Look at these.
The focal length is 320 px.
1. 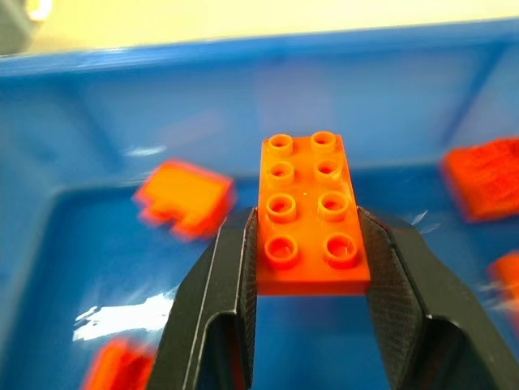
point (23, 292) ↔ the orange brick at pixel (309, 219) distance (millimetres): 123
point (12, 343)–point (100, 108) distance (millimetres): 96
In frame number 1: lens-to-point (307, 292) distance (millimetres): 80
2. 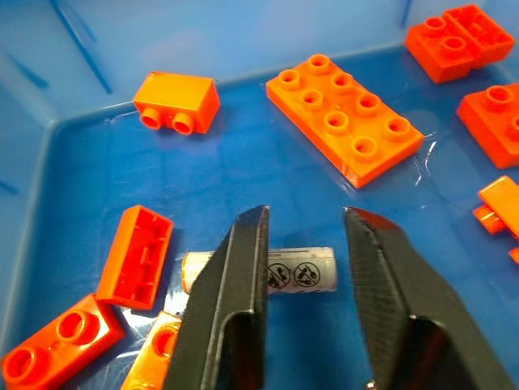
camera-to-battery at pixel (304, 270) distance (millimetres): 105
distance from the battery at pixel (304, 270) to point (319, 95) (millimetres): 78
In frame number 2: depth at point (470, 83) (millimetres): 156
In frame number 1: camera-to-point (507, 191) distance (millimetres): 126
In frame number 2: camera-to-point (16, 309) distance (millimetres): 120
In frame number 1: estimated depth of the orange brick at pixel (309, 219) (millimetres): 89
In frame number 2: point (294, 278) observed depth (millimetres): 105
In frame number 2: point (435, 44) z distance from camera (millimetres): 156
